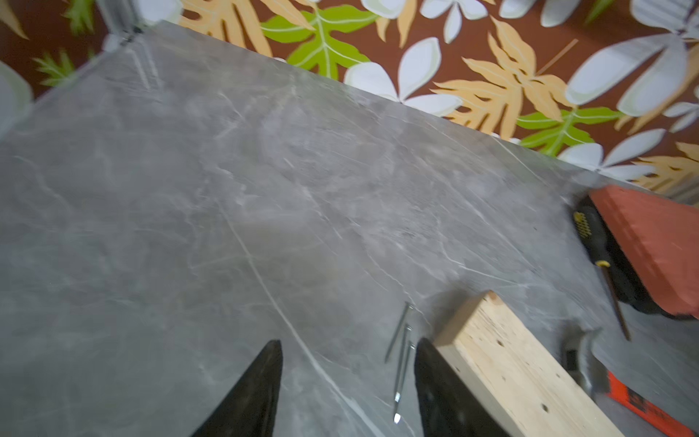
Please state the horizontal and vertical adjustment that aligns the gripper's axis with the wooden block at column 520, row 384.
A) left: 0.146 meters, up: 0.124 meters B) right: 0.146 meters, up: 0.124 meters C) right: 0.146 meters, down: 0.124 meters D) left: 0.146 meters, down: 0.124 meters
C) right: 0.146 meters, down: 0.124 meters
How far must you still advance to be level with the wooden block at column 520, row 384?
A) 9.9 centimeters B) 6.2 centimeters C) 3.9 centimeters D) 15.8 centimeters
B) 6.2 centimeters
